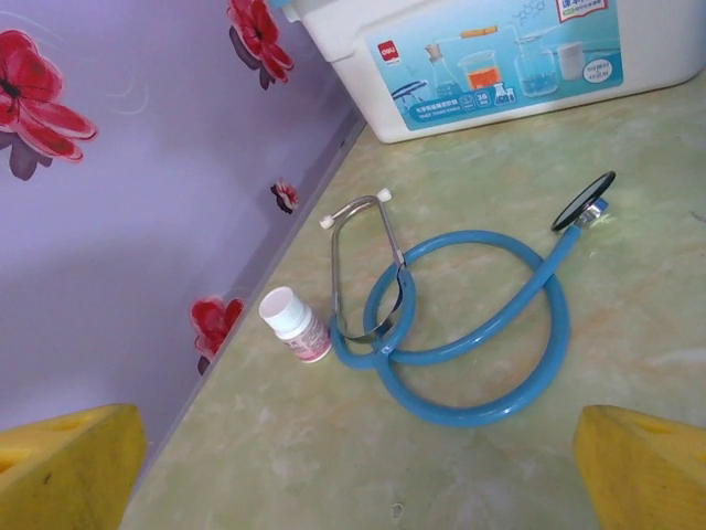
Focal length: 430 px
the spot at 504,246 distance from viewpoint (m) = 0.28
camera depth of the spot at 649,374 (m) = 0.19
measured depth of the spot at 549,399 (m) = 0.20
